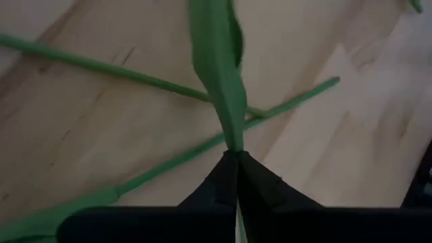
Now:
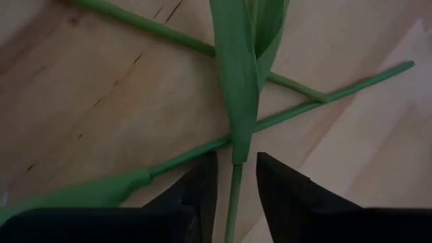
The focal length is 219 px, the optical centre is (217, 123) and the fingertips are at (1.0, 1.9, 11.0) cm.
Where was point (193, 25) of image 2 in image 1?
[148, 66]
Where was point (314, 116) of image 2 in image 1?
[260, 129]
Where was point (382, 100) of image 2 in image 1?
[319, 110]
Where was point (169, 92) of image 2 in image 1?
[130, 120]
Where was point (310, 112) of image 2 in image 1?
[257, 126]
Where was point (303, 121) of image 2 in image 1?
[251, 134]
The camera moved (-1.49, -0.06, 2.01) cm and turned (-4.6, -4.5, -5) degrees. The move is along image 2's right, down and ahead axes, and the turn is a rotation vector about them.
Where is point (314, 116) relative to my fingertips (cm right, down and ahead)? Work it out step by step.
Same point in image 1: (260, 129)
Lens distortion: small
Without the rotation = (260, 129) rotated by (4.6, 4.5, 5) degrees = (278, 116)
Shift in x = 278 - 314 = -36 px
Pixels from centre = 278 - 217 = 61 px
Depth = (focal length · move right - pixels from centre · move ahead) / shift = (219 · (-1.49) - 61 · 2.01) / (-36) = (-326.31 - 122.61) / (-36) = -448.92 / (-36) = 12.5 cm
Right of the camera = (x - centre x) · depth / focal length = (314 - 217) · 12.5 / 219 = 5.5 cm
Down from the camera = (y - centre y) · depth / focal length = (116 - 123) · 12.5 / 219 = -0.4 cm
From the fingertips = (right, down, depth) - fingertips = (5.5, -0.4, 12.5) - (1.0, 1.9, 11.0) = (4.5, -2.3, 1.5) cm
Between the fingers? no
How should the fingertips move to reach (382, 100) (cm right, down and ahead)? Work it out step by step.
Same point in image 1: (319, 110)
Lens distortion: small
Without the rotation = (319, 110) rotated by (4.6, 4.5, 5) degrees = (343, 102)
Shift in x = 343 - 382 = -39 px
Pixels from centre = 343 - 217 = 126 px
Depth = (focal length · move right - pixels from centre · move ahead) / shift = (219 · (-1.49) - 126 · 2.01) / (-39) = (-326.31 - 253.26) / (-39) = -579.57 / (-39) = 14.9 cm
Right of the camera ≈ 11.4 cm
Down from the camera ≈ -1.6 cm
From the fingertips = (right, down, depth) - fingertips = (11.4, -1.6, 14.9) - (1.0, 1.9, 11.0) = (10.4, -3.5, 3.9) cm
Between the fingers? no
